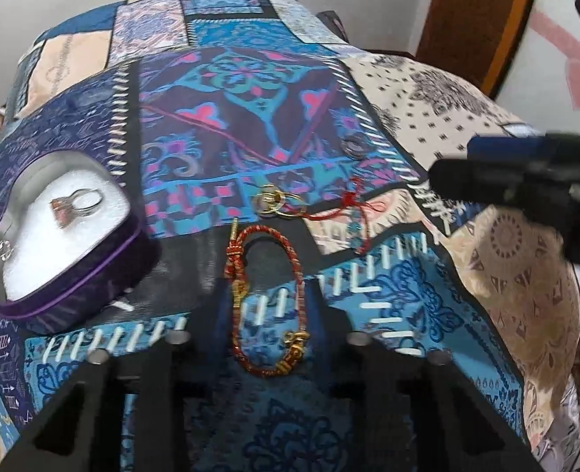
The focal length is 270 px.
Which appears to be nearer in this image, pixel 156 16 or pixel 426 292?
pixel 426 292

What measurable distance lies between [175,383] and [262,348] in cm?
5.2

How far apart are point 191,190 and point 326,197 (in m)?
0.081

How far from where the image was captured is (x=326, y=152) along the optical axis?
0.190 m

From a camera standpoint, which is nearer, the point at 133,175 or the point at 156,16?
the point at 133,175

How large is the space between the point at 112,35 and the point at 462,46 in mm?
1949

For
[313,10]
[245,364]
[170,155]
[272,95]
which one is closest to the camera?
[245,364]

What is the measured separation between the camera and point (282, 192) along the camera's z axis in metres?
0.161

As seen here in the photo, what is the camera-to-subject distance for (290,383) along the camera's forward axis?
0.325 ft

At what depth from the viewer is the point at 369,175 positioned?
0.183 metres

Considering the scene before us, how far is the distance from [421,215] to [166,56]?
0.263m

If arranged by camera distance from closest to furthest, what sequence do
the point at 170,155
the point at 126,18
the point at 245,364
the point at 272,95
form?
the point at 245,364, the point at 170,155, the point at 272,95, the point at 126,18

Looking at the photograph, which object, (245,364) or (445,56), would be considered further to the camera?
(445,56)

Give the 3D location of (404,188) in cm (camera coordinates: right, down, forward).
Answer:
(8.2, -3.3, 17.9)

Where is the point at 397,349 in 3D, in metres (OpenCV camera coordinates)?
(0.047, 0.049, 0.104)

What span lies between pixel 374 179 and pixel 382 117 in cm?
8.1

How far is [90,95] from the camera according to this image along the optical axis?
0.166 meters

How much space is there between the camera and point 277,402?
9.3 centimetres

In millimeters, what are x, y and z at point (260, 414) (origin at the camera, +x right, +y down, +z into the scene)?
(-10, 70, 89)

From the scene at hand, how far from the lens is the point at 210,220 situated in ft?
0.454

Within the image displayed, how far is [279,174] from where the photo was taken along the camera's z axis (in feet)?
0.555

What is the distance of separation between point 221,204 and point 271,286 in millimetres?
54

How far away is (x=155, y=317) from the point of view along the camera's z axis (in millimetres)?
104
